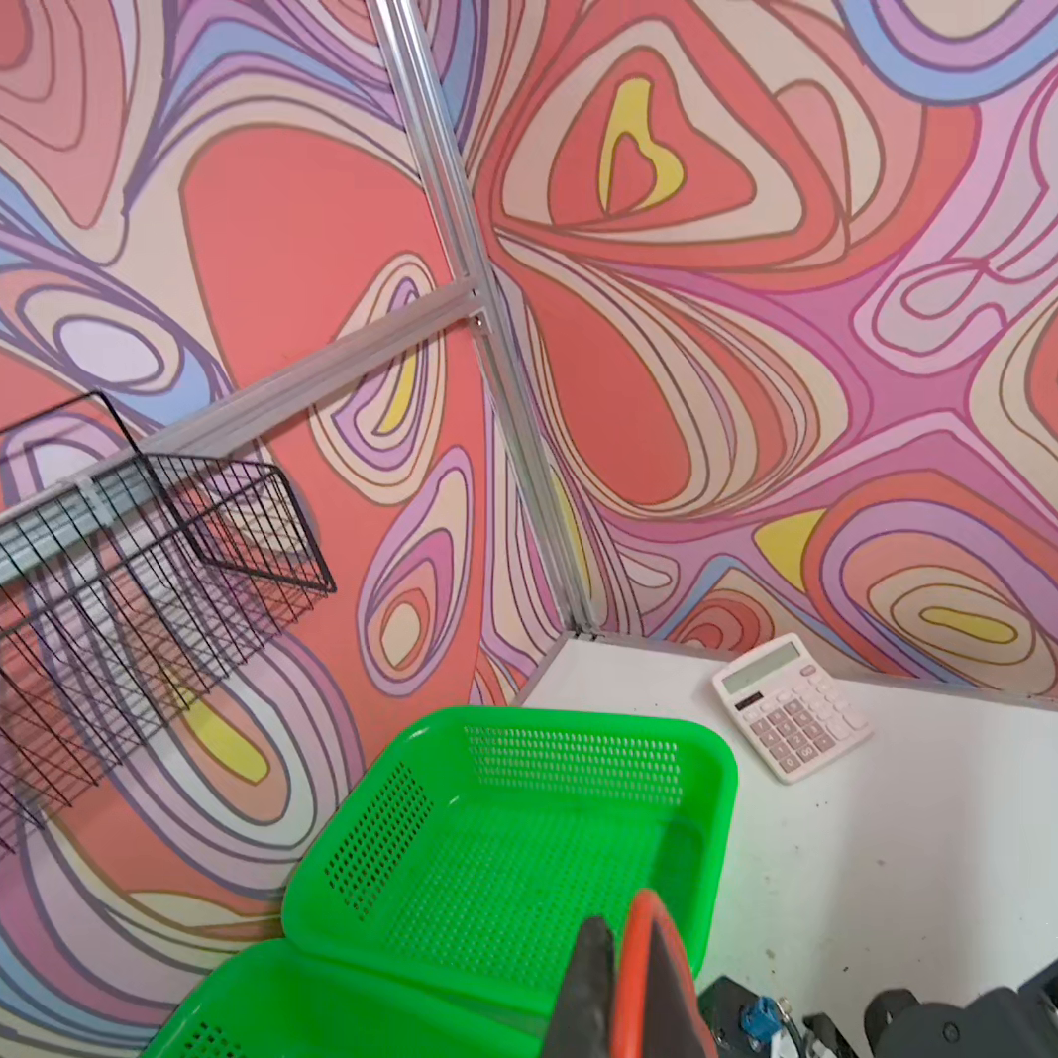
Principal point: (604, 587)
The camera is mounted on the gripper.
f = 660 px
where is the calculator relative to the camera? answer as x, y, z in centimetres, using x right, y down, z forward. [19.8, 13.4, 71.8]
